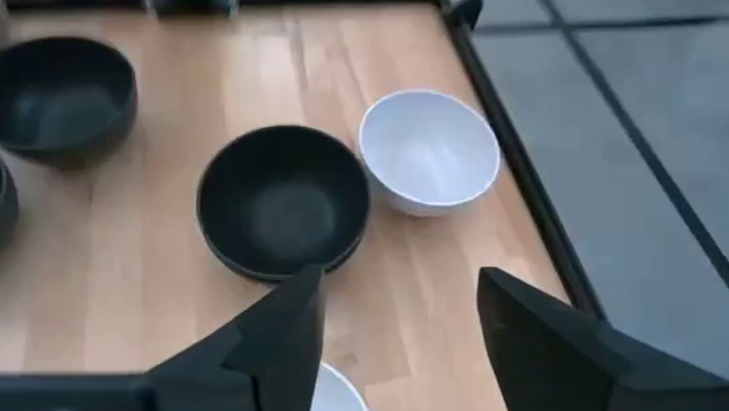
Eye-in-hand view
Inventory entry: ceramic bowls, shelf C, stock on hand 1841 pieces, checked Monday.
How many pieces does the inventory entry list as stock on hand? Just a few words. 1841 pieces
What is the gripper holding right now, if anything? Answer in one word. Nothing
Does the surface at [542, 332] or the black bowl at [283, 197] sit farther from the camera? the black bowl at [283, 197]
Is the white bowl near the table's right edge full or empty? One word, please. Empty
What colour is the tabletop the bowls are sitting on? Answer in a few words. Light wood brown
